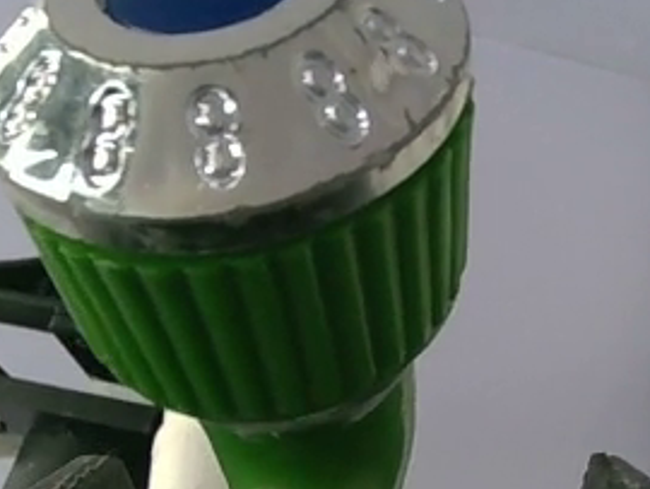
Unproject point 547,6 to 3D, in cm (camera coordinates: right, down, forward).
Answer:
(19.9, -21.0, 85.8)

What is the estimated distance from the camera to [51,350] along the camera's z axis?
70.2 cm

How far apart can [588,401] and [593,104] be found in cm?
29.3

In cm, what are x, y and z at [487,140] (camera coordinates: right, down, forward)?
(14.7, -9.2, 85.9)

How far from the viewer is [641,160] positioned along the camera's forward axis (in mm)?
877

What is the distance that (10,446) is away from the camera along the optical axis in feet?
1.215

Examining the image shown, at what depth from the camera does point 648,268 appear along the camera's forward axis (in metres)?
0.828

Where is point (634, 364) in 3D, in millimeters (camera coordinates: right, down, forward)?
(265, 102, 786)

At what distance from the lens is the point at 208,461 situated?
0.254 m

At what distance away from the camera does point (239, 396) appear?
0.095m

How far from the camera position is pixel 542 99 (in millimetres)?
888

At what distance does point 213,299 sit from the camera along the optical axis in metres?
0.086

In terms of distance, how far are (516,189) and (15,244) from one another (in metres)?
0.421

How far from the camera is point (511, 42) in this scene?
907 mm
